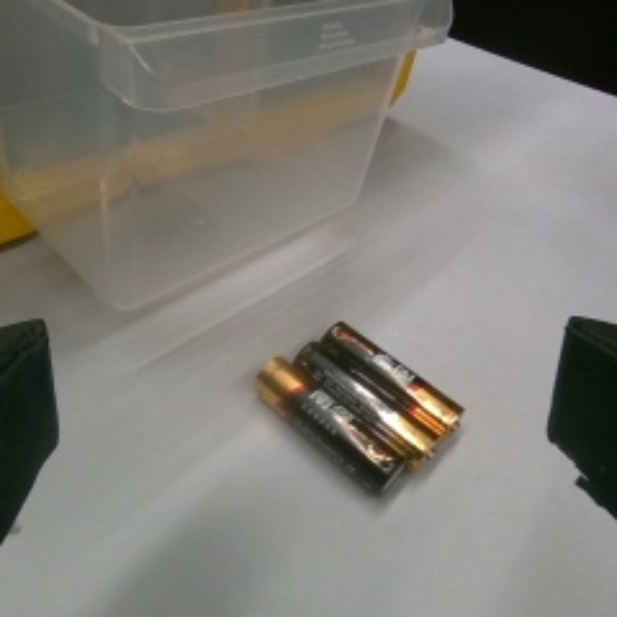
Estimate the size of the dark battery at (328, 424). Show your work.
Actual span ≈ 4.9 cm
Opposite edges: (263, 367), (391, 479)
Apparent span = √((391 - 263)² + (479 - 367)²) = 170 px
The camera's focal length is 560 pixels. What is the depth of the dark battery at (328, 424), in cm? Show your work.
Depth = focal length · actual span / apparent span = 560 · 4.9 / 170 = 16.1 cm
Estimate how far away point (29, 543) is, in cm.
13.6
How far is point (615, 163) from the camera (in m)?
0.34
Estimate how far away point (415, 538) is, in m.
0.15
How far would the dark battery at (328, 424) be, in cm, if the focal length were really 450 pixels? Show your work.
Depth = focal length · actual span / apparent span = 450 · 4.9 / 170 = 13.0 cm
